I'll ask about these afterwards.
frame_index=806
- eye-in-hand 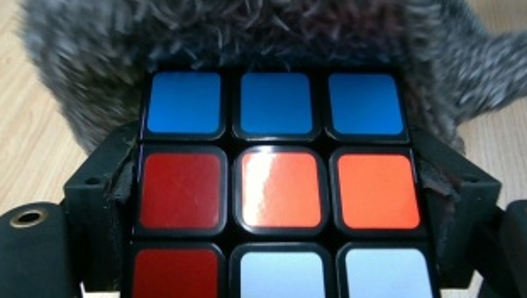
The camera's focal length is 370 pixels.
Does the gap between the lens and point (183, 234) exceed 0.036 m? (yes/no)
Yes.
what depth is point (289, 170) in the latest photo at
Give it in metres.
About 0.080 m.
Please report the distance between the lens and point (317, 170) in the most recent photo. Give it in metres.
About 0.081 m.
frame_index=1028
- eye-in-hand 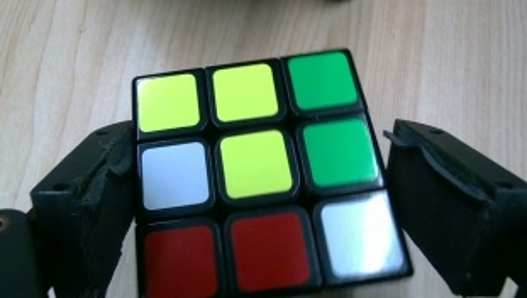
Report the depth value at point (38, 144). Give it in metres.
About 0.145 m.
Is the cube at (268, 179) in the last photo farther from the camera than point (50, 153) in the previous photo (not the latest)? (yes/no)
No.
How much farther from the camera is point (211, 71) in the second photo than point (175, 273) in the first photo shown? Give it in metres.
0.029 m.
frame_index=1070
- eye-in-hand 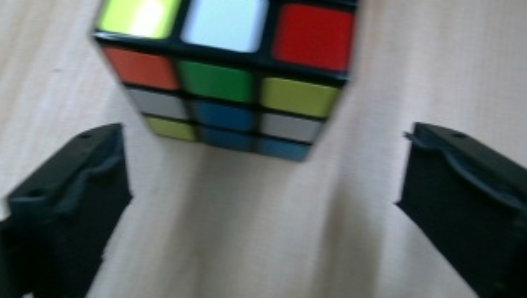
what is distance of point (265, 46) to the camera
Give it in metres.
About 0.072 m.
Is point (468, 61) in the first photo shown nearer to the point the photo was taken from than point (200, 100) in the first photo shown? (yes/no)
No.
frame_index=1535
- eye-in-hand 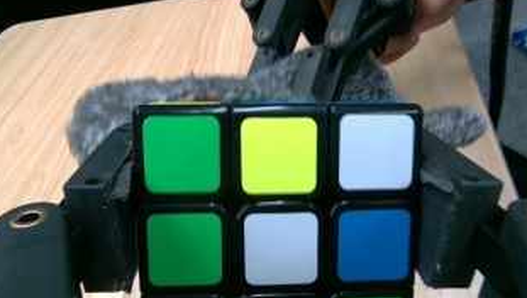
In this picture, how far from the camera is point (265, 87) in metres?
About 0.141 m.
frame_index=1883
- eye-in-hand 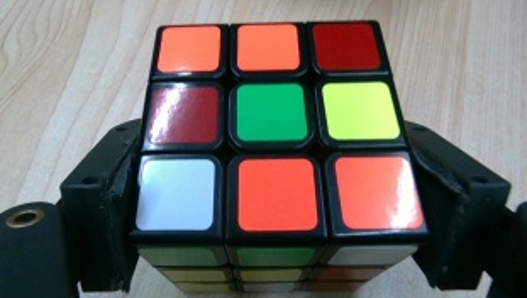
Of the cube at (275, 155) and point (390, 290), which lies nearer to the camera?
The cube at (275, 155).
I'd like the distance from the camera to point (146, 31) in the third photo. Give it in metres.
About 0.072 m.
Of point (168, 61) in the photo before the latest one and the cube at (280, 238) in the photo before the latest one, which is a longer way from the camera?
Point (168, 61) in the photo before the latest one.
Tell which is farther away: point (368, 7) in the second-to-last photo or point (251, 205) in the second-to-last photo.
Point (368, 7) in the second-to-last photo.
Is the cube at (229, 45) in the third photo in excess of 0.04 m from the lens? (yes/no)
Yes.
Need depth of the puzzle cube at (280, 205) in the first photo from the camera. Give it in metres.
About 0.077 m.
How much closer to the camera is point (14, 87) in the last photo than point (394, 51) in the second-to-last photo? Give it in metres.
0.039 m.
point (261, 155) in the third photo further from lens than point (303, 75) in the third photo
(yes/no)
Yes.
